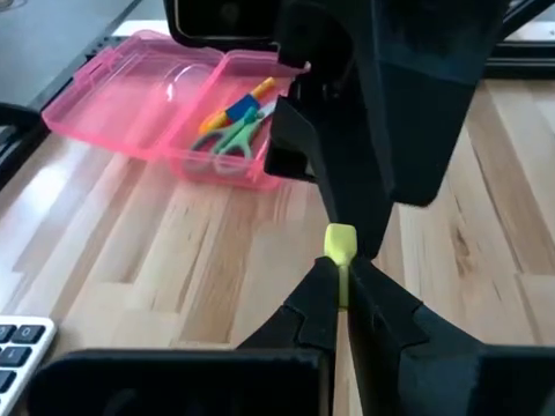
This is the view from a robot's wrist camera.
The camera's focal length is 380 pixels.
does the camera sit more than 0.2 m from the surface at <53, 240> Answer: Yep
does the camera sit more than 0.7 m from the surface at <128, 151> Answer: Nope
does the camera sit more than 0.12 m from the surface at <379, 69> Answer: Nope
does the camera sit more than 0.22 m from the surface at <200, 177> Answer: Yep
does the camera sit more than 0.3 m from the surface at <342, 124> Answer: Nope
